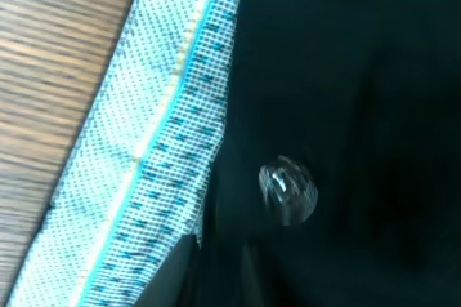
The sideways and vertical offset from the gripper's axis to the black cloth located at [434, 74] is 69 mm right and 23 mm up.
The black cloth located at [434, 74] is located 92 mm from the end effector's fingertips.
